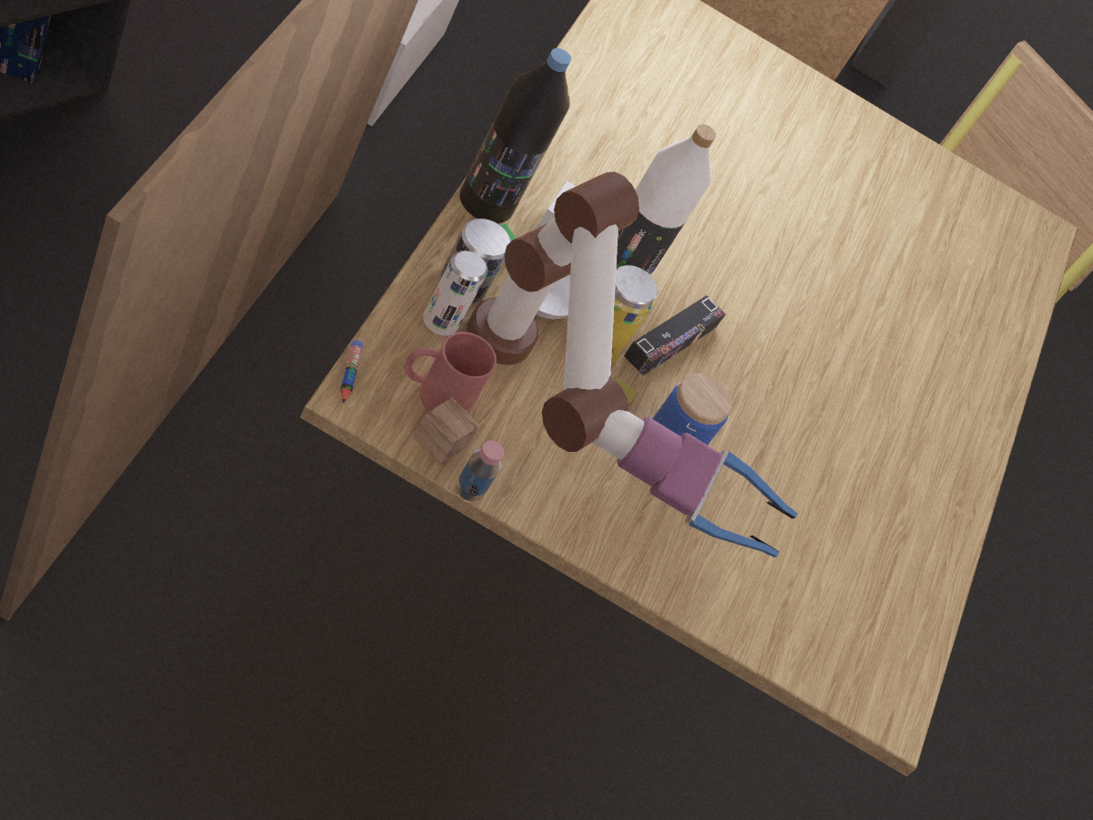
Taking depth into account, the can at pixel (454, 292) and the marker at pixel (351, 369) are 0.18 m apart.
Seen from the camera, the marker at pixel (351, 369) lies at a depth of 2.47 m.
From the box at pixel (674, 335) to the bottle at pixel (667, 199) it is 0.21 m.
The photo places the box at pixel (674, 335) at a depth of 2.70 m.
The can at pixel (454, 292) is at a depth of 2.50 m.
The z-distance from the camera to the bottle at pixel (667, 199) is 2.61 m.
